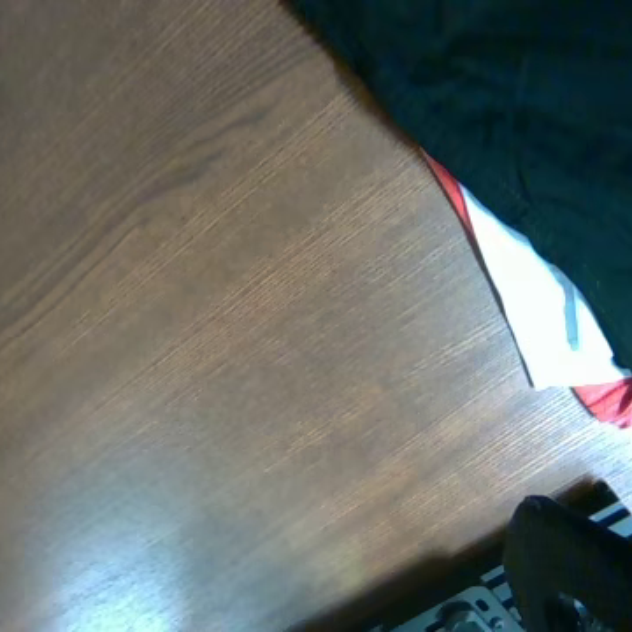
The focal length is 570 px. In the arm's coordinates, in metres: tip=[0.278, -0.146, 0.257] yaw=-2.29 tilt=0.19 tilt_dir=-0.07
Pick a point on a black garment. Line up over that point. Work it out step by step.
Black garment: pixel (610, 113)
Where the gripper would land: (297, 251)
Error right in the image ~ 0.159 m
Error up in the image ~ 0.079 m
Image right, in the arm's axes = (cos(yaw), sin(yaw)) = (cos(-2.29), sin(-2.29)) = (-0.659, -0.752)
Image up, in the arm's axes = (-sin(yaw), cos(yaw)) = (0.752, -0.659)
Move = error right * image right + error up * image up = 0.159 * (-0.659, -0.752) + 0.079 * (0.752, -0.659) = (-0.045, -0.172) m
Target = tip + move = (0.278, -0.146) + (-0.045, -0.172) = (0.233, -0.318) m
Distance to move = sqrt((-0.045)**2 + (-0.172)**2) = 0.178 m
Lined up already (within 0.02 m)? 0.178 >= 0.02, so no
